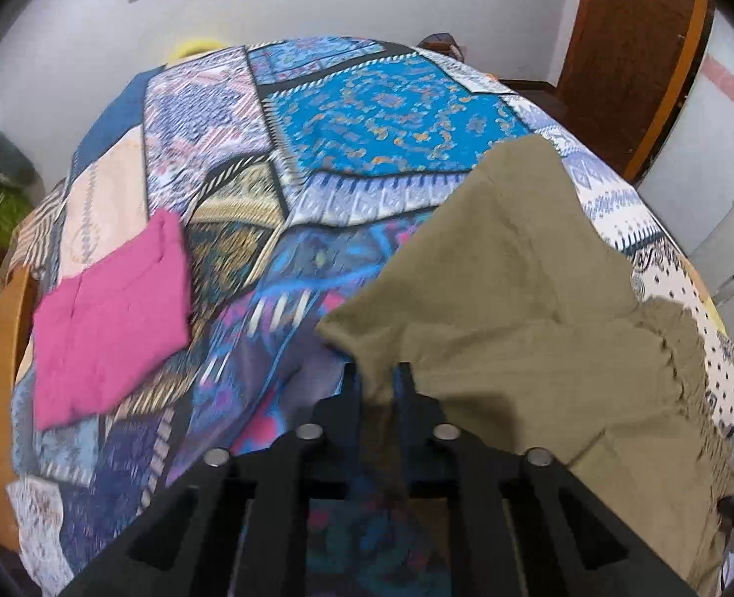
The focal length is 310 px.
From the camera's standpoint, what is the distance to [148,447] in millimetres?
115

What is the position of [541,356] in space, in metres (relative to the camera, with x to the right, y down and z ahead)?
(0.077, 0.026, 0.117)

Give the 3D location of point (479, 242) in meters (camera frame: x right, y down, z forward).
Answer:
(0.053, -0.026, 0.135)

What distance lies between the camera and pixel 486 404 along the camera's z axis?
0.109m

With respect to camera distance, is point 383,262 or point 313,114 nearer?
point 383,262

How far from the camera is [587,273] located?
0.427 ft

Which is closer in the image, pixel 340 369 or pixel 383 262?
pixel 340 369

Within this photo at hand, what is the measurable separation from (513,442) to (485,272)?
0.077 metres

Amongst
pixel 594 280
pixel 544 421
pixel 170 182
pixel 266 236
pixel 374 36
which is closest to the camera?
pixel 544 421

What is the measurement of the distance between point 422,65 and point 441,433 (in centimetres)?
41.4

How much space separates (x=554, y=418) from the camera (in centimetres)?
10.3

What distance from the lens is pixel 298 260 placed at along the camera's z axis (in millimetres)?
138

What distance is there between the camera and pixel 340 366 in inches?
4.76

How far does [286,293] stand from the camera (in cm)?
12.7

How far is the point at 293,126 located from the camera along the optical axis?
0.286 metres

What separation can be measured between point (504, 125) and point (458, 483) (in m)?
0.315

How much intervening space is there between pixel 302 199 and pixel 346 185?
0.033 metres

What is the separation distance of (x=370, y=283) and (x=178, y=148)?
323 mm

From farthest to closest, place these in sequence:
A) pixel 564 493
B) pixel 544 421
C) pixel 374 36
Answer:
pixel 374 36
pixel 544 421
pixel 564 493

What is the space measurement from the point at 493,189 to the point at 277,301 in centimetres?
12.0

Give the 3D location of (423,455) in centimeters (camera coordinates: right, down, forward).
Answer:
(1.4, 4.0, 6.9)

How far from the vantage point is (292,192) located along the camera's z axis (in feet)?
0.632

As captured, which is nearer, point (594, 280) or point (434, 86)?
point (594, 280)
